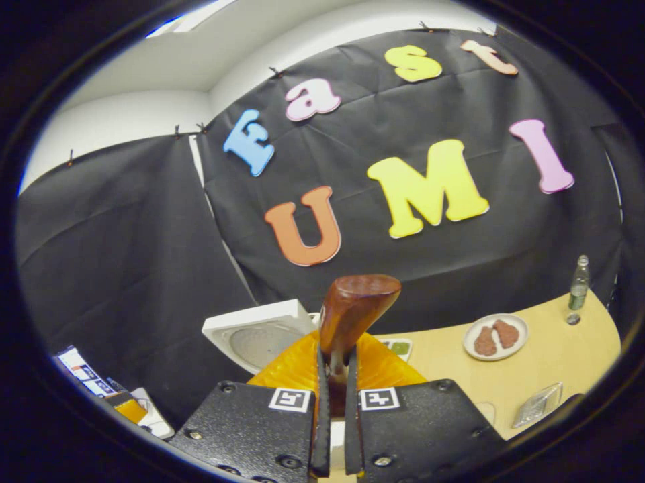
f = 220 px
### Can you estimate how far pixel [465, 380] is from the wooden spoon at pixel [354, 312] (centimetres)?
about 54 centimeters

### Check whether the distance from the camera to the wooden spoon at pixel [354, 312] exceeds 17 centimeters. (Y/N)
N

### Depth order question: does pixel [319, 390] come after pixel [261, 153] going away from the camera? (Y/N)
N

### Measure how far pixel [416, 92] and pixel [259, 96] are from each other. Measure in centimetres.
about 71 centimeters

